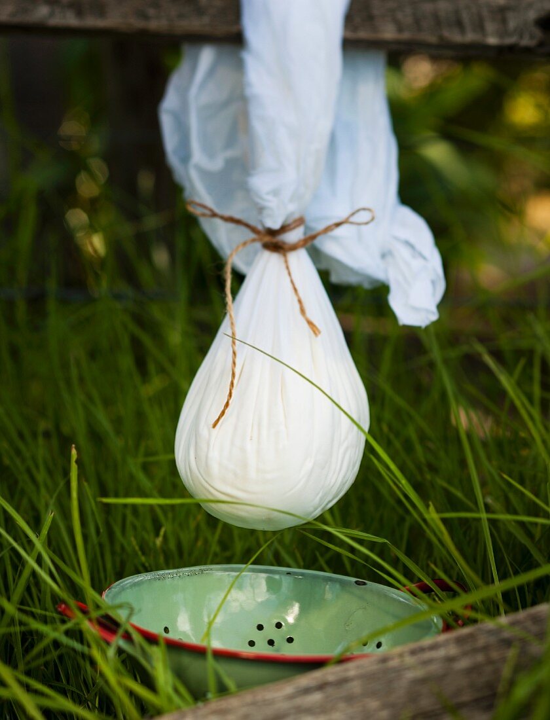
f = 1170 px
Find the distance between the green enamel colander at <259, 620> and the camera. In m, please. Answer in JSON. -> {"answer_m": 0.822}
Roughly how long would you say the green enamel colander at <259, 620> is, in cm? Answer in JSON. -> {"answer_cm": 26.0}
